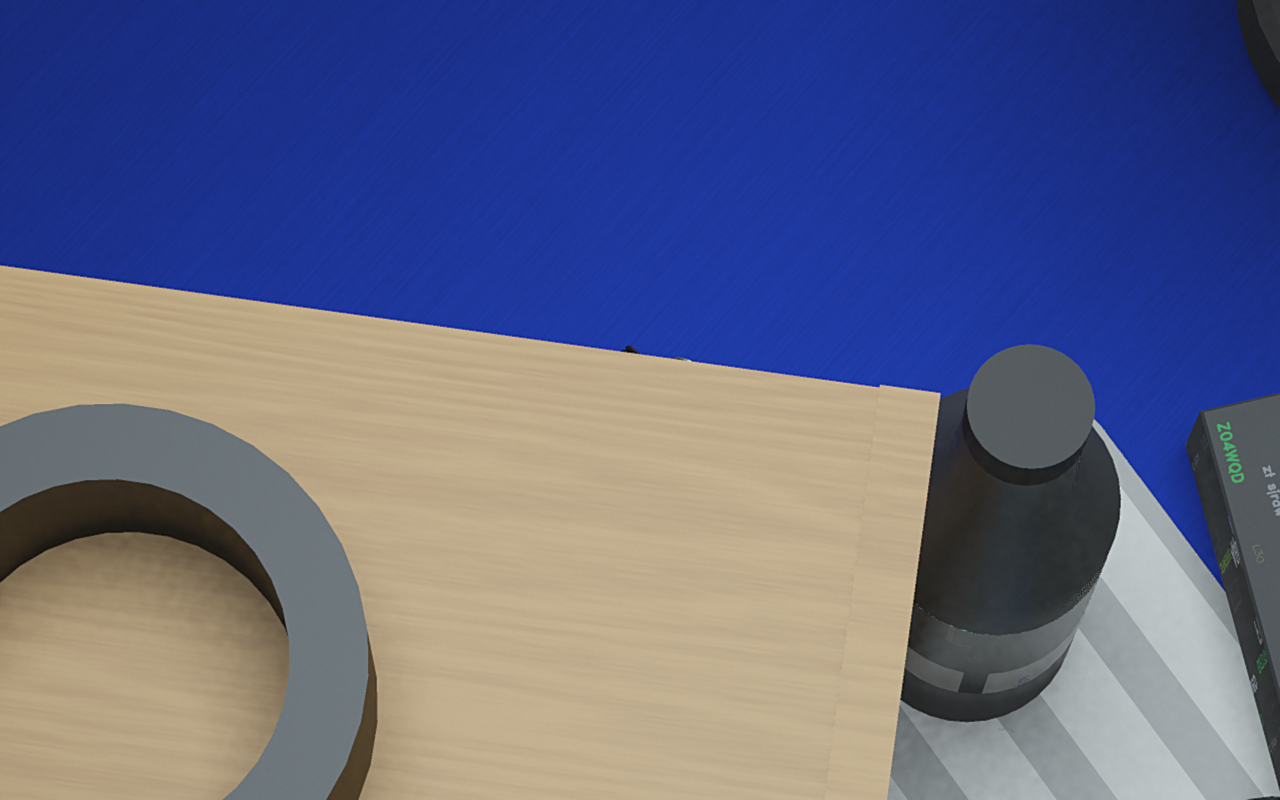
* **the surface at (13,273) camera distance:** 1.15 m
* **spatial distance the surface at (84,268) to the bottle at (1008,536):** 0.32 m
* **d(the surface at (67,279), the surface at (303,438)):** 0.06 m
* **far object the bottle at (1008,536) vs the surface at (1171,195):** the surface at (1171,195)
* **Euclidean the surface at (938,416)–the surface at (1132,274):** 0.19 m
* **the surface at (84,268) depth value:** 1.49 m
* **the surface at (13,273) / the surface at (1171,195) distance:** 0.45 m
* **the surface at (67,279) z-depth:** 1.15 m
